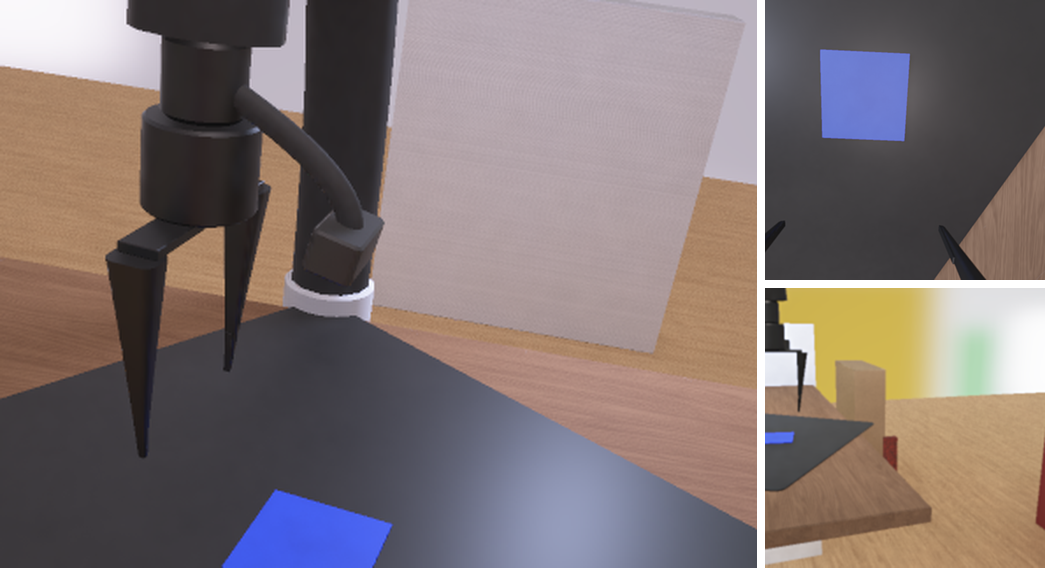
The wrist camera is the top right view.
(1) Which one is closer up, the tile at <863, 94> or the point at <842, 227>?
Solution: the tile at <863, 94>
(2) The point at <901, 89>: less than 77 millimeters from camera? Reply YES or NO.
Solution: NO
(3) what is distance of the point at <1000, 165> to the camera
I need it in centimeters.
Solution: 22.3 centimeters
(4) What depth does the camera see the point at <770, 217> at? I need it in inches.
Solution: 8.3 inches
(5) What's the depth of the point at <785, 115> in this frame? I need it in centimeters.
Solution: 18.9 centimeters
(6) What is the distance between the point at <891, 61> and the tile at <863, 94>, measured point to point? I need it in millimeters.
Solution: 40 millimeters
